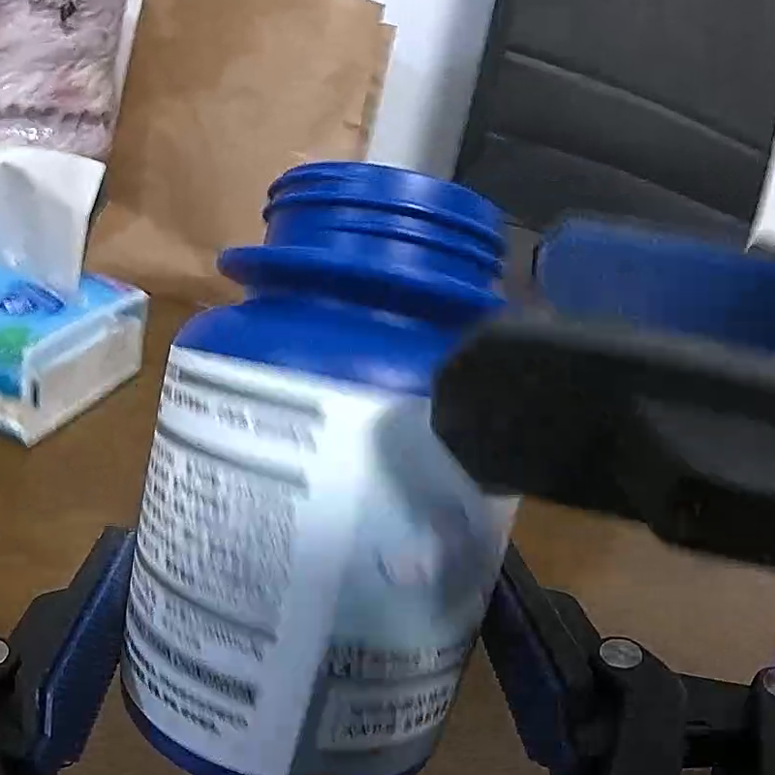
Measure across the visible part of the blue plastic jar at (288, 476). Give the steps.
Real span ≈ 5.4 cm
Endpoints: (152, 452), (513, 516)
Apparent span = √((513 − 152)² + (516 − 452)²) = 367 px
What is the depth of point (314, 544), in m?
0.073
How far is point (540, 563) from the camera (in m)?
0.268
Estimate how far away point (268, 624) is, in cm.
7.4
